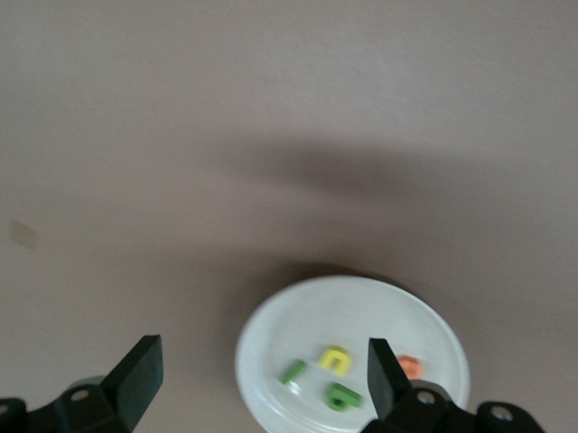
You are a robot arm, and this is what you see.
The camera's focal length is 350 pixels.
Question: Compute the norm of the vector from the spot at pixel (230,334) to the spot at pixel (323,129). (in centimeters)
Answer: 21.4 cm

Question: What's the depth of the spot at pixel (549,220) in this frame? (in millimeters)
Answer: 268 mm

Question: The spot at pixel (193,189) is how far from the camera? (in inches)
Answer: 12.2 in

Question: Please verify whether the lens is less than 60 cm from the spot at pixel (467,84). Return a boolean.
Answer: True

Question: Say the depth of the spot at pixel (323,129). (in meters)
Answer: 0.277 m

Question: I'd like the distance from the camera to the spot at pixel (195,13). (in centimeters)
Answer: 27.0 cm

